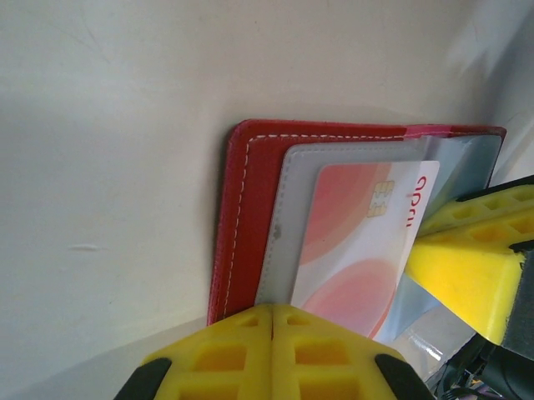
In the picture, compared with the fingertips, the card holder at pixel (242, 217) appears higher.
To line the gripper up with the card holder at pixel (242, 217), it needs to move 0.007 m to the left.
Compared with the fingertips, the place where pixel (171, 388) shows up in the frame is lower.
